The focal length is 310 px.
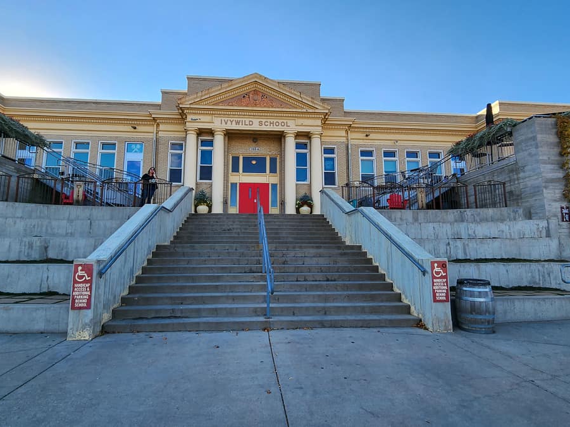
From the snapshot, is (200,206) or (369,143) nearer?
(200,206)

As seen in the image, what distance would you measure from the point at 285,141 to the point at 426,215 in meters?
9.53

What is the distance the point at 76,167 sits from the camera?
14.0 metres

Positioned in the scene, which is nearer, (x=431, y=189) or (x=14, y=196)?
(x=14, y=196)

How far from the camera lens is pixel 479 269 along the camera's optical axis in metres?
7.76

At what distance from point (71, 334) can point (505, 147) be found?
17.6 meters

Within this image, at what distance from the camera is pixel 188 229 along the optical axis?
1029 cm

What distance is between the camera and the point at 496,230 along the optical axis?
9.46m

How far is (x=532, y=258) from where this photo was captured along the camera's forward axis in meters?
8.73

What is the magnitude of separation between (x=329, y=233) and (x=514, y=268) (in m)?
4.91

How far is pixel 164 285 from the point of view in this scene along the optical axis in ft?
21.3

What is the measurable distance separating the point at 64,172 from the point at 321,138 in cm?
1385

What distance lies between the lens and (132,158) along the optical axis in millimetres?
18023

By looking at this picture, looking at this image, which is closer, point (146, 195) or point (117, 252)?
point (117, 252)

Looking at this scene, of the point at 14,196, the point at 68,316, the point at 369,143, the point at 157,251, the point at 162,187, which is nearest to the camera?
the point at 68,316

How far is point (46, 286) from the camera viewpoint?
6.50 meters

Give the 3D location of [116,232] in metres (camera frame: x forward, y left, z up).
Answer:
(6.66, 3.65, -0.40)

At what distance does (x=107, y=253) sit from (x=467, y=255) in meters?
8.78

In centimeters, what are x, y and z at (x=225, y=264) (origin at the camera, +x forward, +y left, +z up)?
(769, 148, -125)

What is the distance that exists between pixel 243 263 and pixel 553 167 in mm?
10189

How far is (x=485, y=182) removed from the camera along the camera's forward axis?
1206 cm

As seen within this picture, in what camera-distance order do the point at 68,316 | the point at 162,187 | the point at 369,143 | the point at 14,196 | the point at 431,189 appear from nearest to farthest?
the point at 68,316, the point at 14,196, the point at 431,189, the point at 162,187, the point at 369,143

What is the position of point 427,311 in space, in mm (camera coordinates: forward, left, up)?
(5748, -2560, -1769)
